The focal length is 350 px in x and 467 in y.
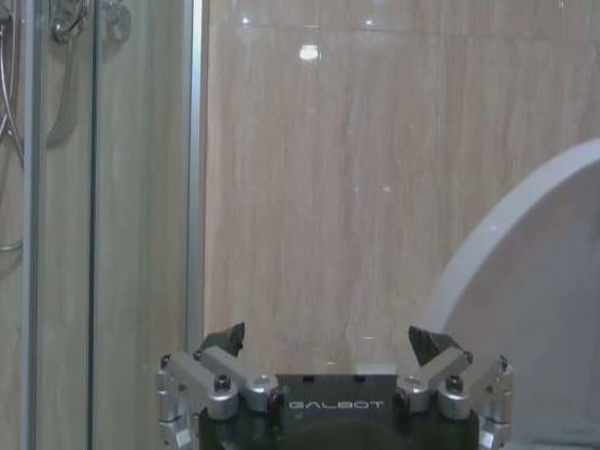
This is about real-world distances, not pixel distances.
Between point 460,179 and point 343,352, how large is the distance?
456mm

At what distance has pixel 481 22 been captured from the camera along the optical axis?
0.870 m

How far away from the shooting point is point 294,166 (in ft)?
2.942

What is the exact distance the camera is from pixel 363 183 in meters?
0.891

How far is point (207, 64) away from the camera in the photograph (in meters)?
0.892

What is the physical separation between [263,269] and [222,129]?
29.5 centimetres

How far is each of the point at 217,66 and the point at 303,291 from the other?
0.492 m

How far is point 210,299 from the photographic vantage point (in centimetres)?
92.4

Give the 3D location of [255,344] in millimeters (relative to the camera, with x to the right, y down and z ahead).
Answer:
(-119, 237, 913)

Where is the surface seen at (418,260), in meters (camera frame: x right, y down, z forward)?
(0.309, 0.071, 0.892)

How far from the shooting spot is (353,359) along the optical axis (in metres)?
0.901

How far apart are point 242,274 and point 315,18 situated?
0.535 m

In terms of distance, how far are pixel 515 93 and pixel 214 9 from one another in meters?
0.789

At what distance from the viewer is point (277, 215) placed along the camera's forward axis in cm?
91.0

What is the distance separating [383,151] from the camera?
88.3cm

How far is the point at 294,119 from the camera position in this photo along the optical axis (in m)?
0.891

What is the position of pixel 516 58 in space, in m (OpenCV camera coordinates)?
(0.558, -0.323, 0.862)

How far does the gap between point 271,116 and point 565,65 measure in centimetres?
76.9
